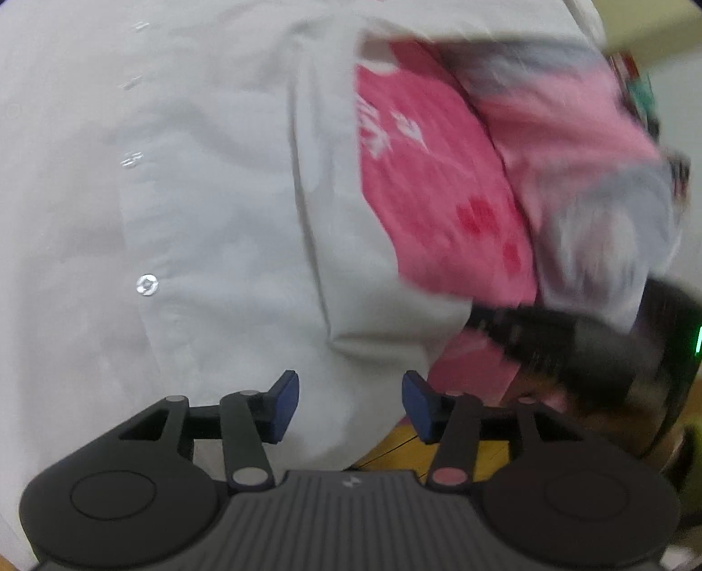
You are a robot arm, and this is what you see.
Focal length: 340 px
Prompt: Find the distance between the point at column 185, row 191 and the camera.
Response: 17.0 cm

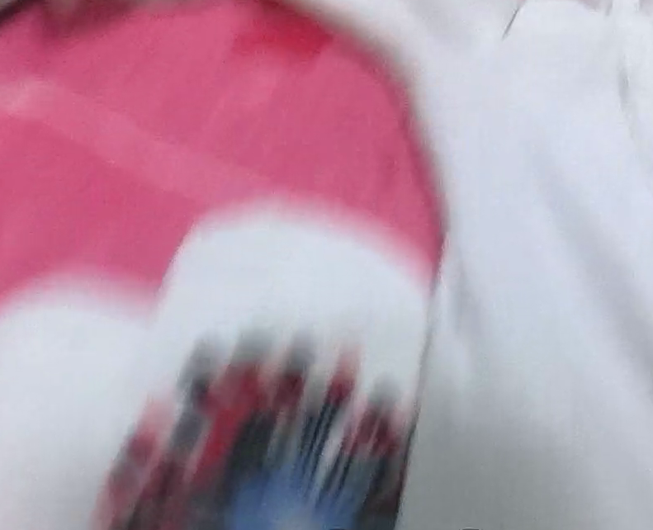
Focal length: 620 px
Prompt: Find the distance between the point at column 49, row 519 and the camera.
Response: 15.6 cm

